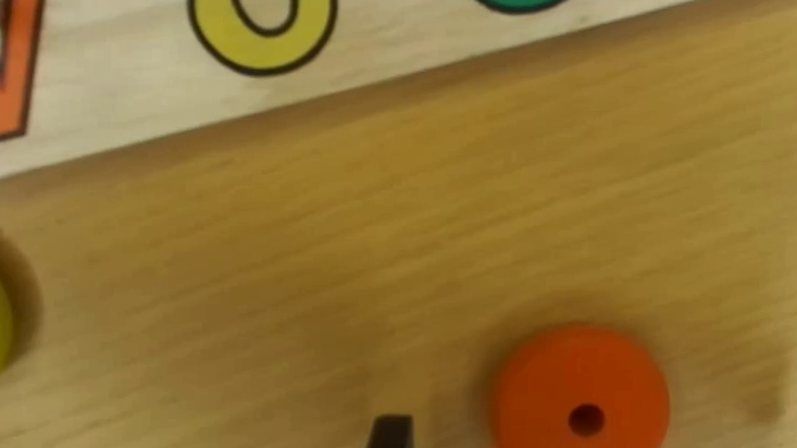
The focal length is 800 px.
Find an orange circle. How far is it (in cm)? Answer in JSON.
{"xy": [540, 400], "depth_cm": 16.0}
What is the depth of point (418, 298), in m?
0.164
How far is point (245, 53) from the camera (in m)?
0.136
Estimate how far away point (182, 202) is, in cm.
15.5
